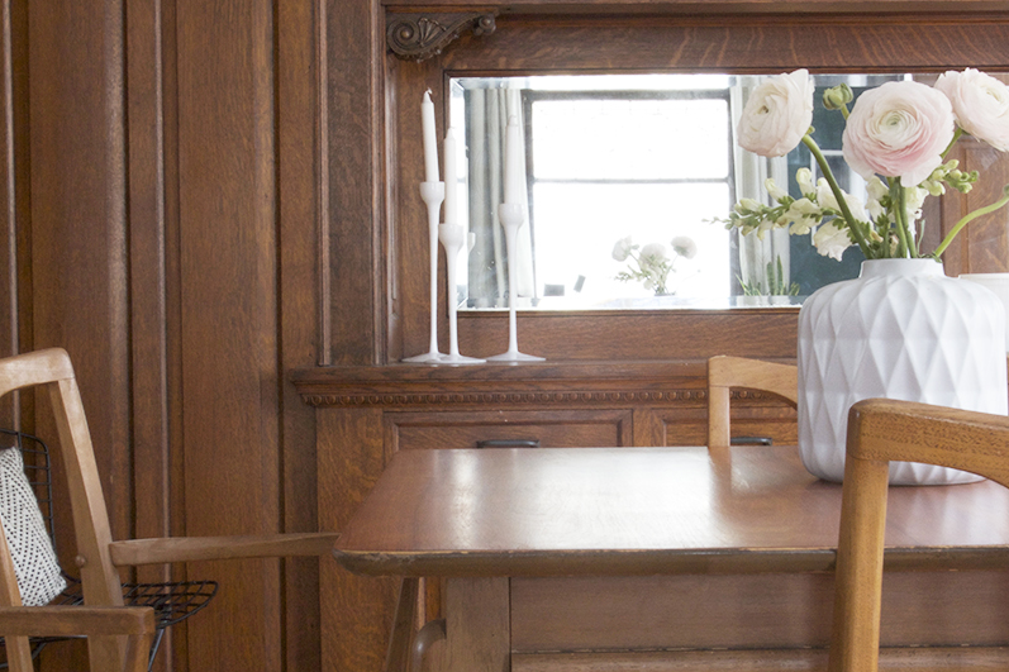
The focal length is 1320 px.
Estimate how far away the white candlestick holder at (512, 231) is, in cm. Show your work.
Endpoints: (520, 202), (508, 363)
True span ≈ 33.4 cm
Span in the image = √((520 - 508)² + (363 - 202)²) = 161 px
Depth = focal length · true span / span in the image = 1320 · 33.4 / 161 = 273.8 cm
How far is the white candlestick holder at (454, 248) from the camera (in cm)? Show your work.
Endpoints: (458, 223), (464, 364)
True span ≈ 29.1 cm
Span in the image = √((464 - 458)² + (364 - 223)²) = 141 px
Depth = focal length · true span / span in the image = 1320 · 29.1 / 141 = 272.4 cm
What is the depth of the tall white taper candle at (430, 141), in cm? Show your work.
Endpoints: (427, 90), (432, 181)
True span ≈ 19.0 cm
Span in the image = √((432 - 427)² + (181 - 90)²) = 91 px
Depth = focal length · true span / span in the image = 1320 · 19.0 / 91 = 275.6 cm
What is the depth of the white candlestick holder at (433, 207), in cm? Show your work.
Endpoints: (425, 180), (424, 363)
True span ≈ 37.8 cm
Span in the image = √((425 - 424)² + (363 - 180)²) = 183 px
Depth = focal length · true span / span in the image = 1320 · 37.8 / 183 = 272.7 cm
